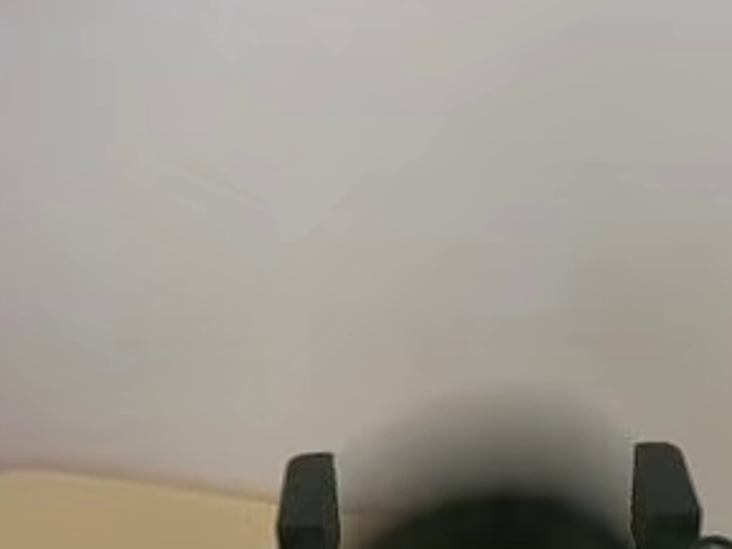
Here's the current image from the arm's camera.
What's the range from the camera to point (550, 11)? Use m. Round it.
Point (550, 11) sits about 0.25 metres away.
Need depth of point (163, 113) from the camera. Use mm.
Depth: 289 millimetres.
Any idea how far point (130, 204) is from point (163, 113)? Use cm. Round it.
I get 4 centimetres.
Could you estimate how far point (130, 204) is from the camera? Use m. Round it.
It's about 0.31 metres away.
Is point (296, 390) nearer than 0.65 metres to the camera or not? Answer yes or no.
Yes.
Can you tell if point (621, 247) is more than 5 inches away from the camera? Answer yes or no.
Yes.
